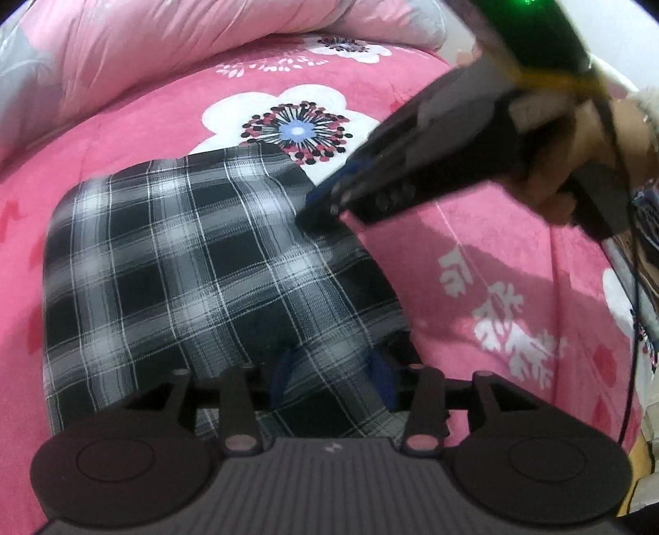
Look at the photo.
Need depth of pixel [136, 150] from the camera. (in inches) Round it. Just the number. 11
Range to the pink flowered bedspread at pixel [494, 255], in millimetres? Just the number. 266
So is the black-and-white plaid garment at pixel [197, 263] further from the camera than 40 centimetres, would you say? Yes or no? no
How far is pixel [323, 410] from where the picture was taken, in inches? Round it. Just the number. 6
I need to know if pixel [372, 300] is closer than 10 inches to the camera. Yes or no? yes
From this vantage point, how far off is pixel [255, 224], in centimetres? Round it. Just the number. 20
